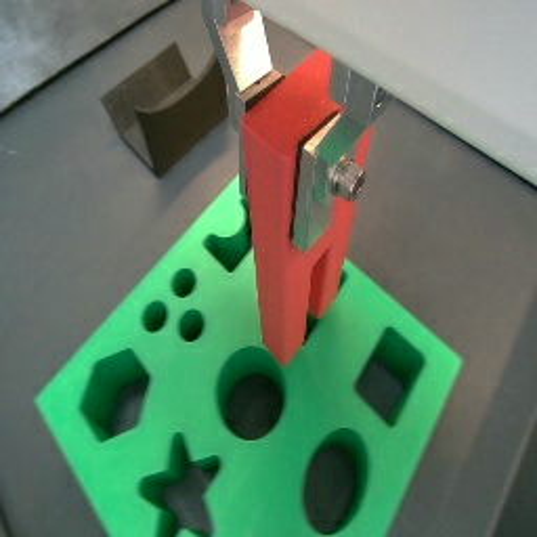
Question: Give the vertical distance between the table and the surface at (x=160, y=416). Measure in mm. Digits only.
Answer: 49

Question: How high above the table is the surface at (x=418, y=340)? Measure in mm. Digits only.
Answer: 49

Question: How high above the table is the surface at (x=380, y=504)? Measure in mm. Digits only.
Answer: 49

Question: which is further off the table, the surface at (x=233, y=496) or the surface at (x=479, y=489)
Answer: surface at (x=233, y=496)

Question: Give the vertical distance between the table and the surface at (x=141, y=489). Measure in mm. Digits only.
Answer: 45

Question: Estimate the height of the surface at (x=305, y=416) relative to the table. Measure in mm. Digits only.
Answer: 49

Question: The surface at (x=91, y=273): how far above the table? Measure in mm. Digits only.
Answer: 0

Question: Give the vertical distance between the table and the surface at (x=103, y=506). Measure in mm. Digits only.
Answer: 49

